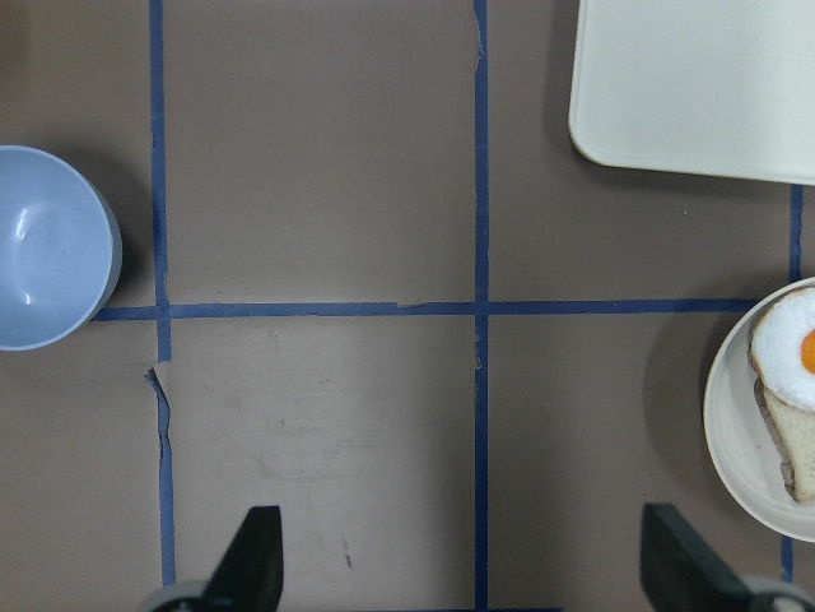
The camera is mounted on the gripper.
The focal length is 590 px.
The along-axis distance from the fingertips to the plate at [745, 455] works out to 0.28 meters.
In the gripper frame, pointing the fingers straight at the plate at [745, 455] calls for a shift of 0.24 meters to the right and 0.09 meters down.
